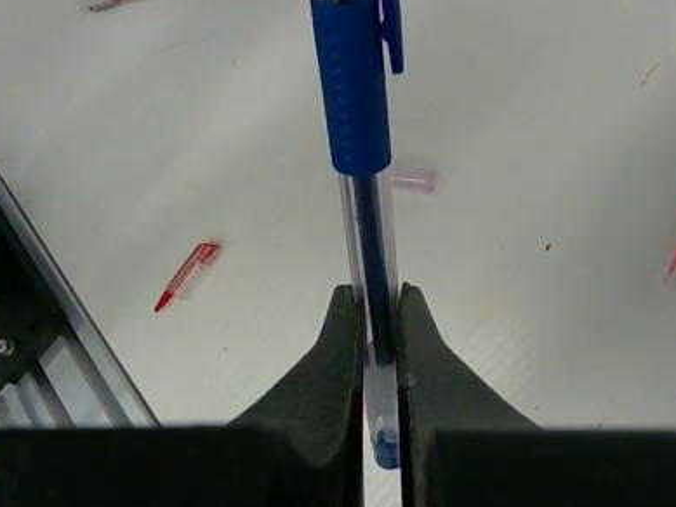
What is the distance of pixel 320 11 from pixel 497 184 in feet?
0.82

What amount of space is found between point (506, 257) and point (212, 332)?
0.543ft

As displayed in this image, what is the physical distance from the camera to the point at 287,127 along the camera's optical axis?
15.60 inches

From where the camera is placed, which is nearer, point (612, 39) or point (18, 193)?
point (612, 39)

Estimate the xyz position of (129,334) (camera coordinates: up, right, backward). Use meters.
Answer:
(-0.046, -0.120, -0.406)

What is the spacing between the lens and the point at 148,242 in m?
0.42

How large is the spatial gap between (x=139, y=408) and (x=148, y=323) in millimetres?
47

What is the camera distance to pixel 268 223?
1.259ft

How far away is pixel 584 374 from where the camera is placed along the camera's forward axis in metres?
0.29

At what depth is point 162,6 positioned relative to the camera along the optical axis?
472 millimetres

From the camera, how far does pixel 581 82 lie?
0.32 meters

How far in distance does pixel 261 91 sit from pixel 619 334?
24.9cm

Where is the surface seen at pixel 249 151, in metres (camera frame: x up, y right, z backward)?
(0.060, -0.052, -0.404)

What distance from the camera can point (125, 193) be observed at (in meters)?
0.44

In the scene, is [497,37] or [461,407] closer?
[461,407]

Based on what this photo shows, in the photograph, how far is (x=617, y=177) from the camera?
0.998 feet

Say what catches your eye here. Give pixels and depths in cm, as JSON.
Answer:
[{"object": "blue grip", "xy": [351, 87], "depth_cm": 9.8}]

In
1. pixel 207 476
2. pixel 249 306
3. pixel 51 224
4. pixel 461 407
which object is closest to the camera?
pixel 207 476
